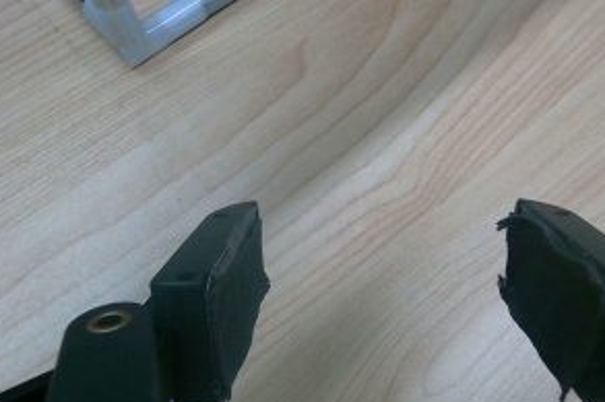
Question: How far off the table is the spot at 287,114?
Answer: 0.0 centimeters

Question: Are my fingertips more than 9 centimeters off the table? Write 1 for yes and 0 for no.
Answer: 0

